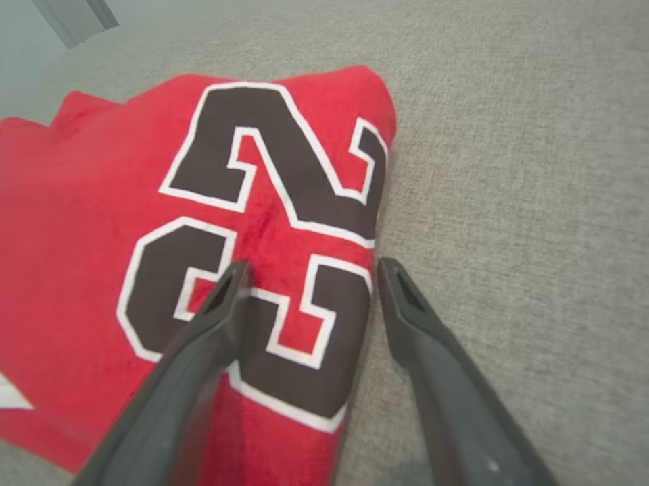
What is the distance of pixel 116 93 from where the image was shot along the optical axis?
0.243 m

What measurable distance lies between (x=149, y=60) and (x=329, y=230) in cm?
27.5

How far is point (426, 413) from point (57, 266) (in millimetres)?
124

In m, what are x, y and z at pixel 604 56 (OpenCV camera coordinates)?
(0.124, -0.083, 0.151)

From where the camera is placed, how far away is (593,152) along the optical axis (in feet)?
0.394

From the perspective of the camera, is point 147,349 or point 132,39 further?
point 132,39

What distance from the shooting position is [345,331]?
0.088 metres

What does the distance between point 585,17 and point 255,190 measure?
0.199 metres

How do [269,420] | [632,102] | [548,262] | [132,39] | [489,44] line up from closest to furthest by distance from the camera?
[269,420] < [548,262] < [632,102] < [489,44] < [132,39]

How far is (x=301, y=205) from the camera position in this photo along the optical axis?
10.0 cm

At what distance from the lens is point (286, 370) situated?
85mm

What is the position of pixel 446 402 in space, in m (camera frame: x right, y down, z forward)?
(0.024, 0.031, 0.066)

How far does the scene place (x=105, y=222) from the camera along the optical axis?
0.108 meters

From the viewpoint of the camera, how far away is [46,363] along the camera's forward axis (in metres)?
0.099

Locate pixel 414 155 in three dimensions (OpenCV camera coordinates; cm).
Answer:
(3.6, -3.5, 13.6)

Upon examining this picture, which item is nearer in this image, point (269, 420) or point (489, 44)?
point (269, 420)

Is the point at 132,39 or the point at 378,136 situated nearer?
the point at 378,136

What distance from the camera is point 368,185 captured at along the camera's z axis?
10.3 centimetres

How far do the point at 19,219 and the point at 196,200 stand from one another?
7.9 cm

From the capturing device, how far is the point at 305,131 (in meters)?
0.105

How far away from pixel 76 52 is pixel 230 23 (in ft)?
0.764

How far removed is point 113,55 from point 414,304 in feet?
1.246

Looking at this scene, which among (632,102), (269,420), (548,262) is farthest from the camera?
(632,102)
